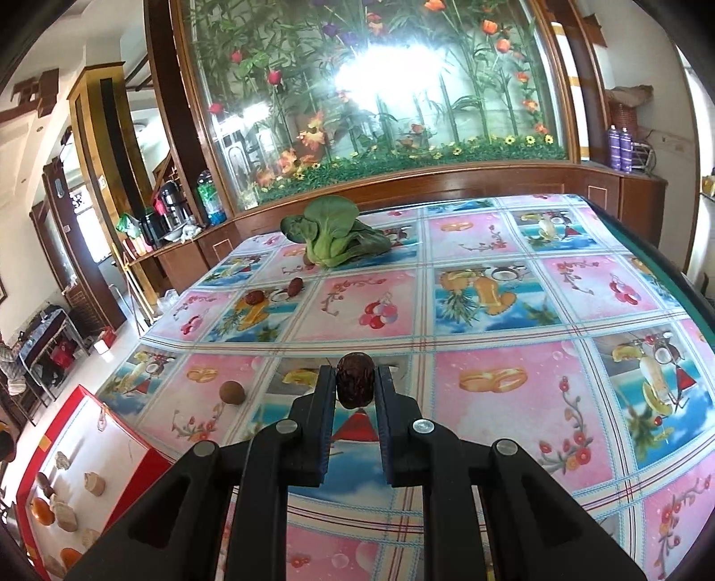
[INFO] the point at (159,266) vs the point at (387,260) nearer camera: the point at (387,260)
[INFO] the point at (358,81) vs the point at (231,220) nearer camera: the point at (358,81)
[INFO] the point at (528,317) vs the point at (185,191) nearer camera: the point at (528,317)
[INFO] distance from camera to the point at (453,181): 102.5 cm
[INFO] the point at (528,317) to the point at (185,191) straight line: 167.4 cm
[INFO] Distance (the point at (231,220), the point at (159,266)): 96.5 cm
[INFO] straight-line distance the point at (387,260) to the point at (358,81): 106.2 cm
